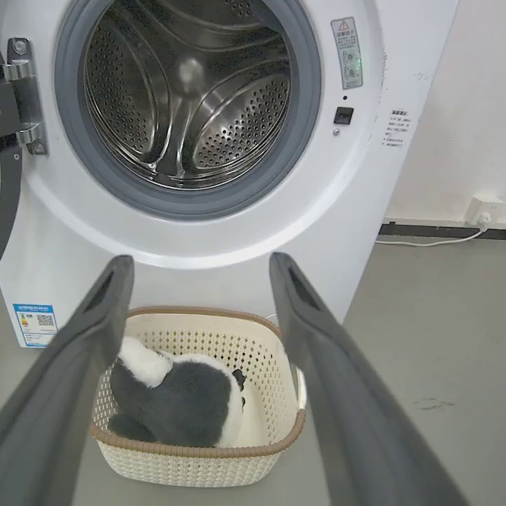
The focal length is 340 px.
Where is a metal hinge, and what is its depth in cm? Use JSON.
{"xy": [20, 72], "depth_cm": 40.2}
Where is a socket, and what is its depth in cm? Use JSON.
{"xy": [489, 204], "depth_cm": 107.1}
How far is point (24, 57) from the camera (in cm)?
40.4
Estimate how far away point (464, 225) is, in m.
1.136
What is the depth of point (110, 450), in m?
0.422
